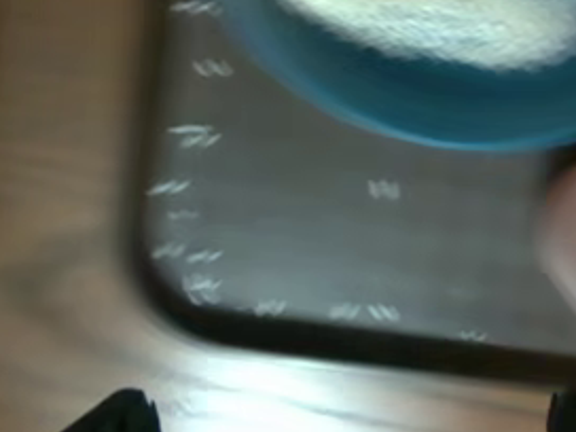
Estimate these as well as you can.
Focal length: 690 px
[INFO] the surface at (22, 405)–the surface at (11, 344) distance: 1.0 inches
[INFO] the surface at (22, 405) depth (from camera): 11.5 inches
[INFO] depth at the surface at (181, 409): 11.5 inches
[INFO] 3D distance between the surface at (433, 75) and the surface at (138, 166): 4.7 inches
